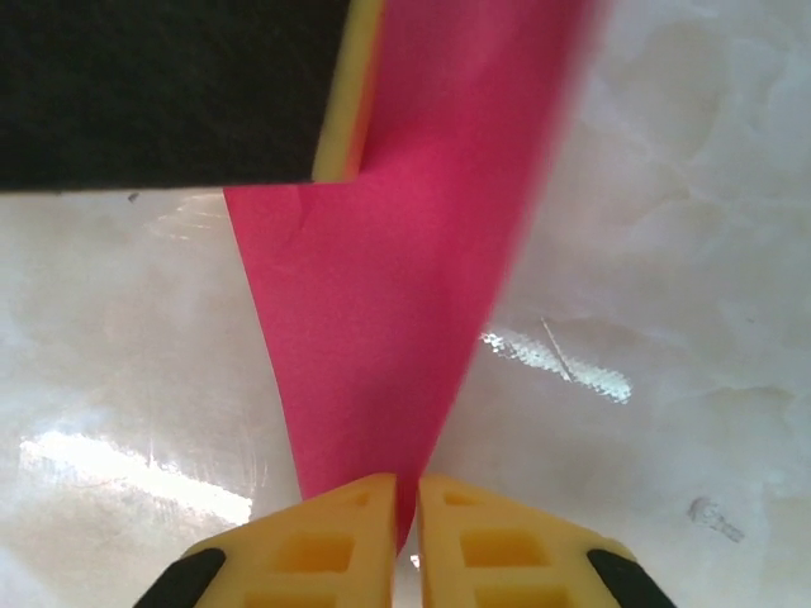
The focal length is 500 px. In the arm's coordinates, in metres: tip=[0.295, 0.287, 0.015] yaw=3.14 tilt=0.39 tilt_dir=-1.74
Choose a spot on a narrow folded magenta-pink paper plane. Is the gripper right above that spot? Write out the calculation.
Narrow folded magenta-pink paper plane: at (393, 291)
Spot straight below the gripper: (406, 480)
Gap right in the image ≈ -0.002 m
Gap up in the image ≈ 0.039 m
Image right, in the arm's axes = (cos(yaw), sin(yaw)) = (cos(3.14), sin(3.14)) = (-1.000, 0.002)
Image up, in the arm's axes = (-sin(yaw), cos(yaw)) = (-0.002, -1.000)
Move = gap right × image right + gap up × image up = -0.002 × (-1.000, 0.002) + 0.039 × (-0.002, -1.000) = (0.002, -0.039) m
Target = tip + move = (0.295, 0.287) + (0.002, -0.039) = (0.297, 0.248) m
Length of the move = √(0.002² + (-0.039)²) = 0.039 m
Lined up (within 0.02 m)? 0.039 ≥ 0.02, so no
